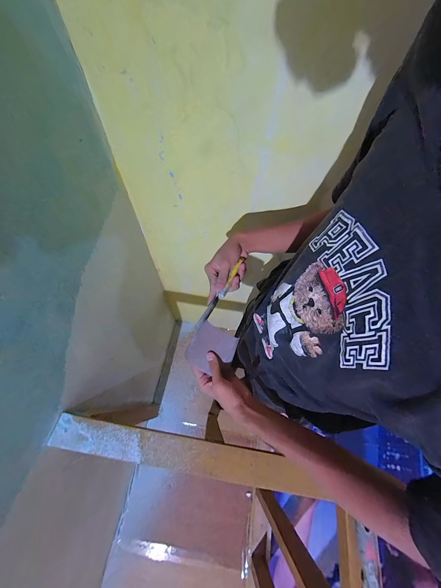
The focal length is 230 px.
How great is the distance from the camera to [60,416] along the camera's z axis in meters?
0.497

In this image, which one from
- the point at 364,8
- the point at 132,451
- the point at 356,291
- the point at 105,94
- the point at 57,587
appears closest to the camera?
the point at 356,291

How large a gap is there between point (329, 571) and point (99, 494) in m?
1.252

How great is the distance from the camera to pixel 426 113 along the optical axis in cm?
17.4

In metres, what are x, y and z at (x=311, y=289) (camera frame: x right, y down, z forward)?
(0.119, -0.006, 0.294)

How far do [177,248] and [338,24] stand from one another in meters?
0.658

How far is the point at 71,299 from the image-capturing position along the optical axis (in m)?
0.469

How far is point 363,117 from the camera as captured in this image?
0.376m

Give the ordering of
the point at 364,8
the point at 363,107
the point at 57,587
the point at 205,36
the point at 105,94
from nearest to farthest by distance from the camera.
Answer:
the point at 364,8 < the point at 205,36 < the point at 363,107 < the point at 105,94 < the point at 57,587

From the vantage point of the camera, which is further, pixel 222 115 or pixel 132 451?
pixel 132 451

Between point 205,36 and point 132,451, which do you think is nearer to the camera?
point 205,36

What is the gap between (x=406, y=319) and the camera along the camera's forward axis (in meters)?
0.174

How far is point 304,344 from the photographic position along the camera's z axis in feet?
1.042

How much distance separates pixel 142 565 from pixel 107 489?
418 millimetres

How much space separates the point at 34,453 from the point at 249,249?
0.609 metres

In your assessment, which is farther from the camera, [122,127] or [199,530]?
[199,530]

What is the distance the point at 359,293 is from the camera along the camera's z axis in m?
0.219

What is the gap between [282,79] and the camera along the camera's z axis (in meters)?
0.351

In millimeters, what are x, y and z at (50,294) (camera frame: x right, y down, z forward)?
(-315, 0, 418)

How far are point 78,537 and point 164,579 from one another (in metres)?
0.506

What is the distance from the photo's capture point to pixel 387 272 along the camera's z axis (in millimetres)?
189

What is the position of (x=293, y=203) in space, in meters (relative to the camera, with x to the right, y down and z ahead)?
(0.177, -0.219, 0.547)

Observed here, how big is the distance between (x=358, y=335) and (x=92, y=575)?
71.67 inches
